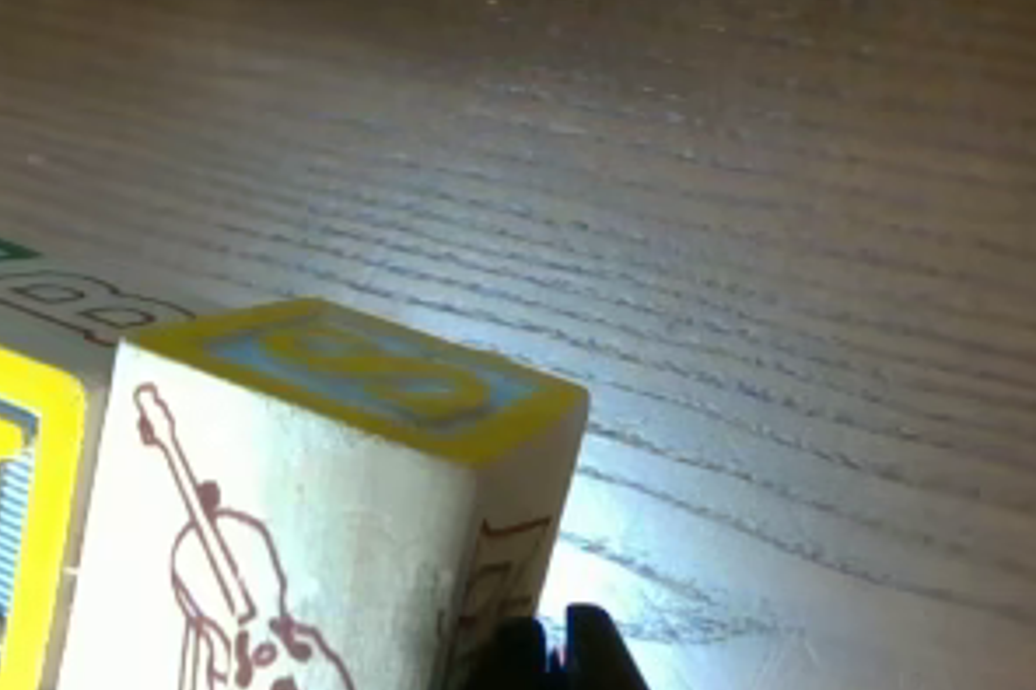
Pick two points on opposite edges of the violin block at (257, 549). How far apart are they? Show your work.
Actual size ≈ 3.2 cm
Edges: (92, 497), (496, 625)
Size in the image = sqrt((496 - 92)^2 + (625 - 497)^2) = 424 px
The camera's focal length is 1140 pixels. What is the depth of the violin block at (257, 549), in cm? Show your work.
Distance from the camera = focal length * actual size / size in the image = 1140 * 3.2 / 424 = 8.6 cm
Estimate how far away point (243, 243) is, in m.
0.219
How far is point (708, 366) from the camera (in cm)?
20.2
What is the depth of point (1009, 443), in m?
0.193
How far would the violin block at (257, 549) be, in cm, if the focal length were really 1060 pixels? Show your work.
Distance from the camera = focal length * actual size / size in the image = 1060 * 3.2 / 424 = 8.0 cm
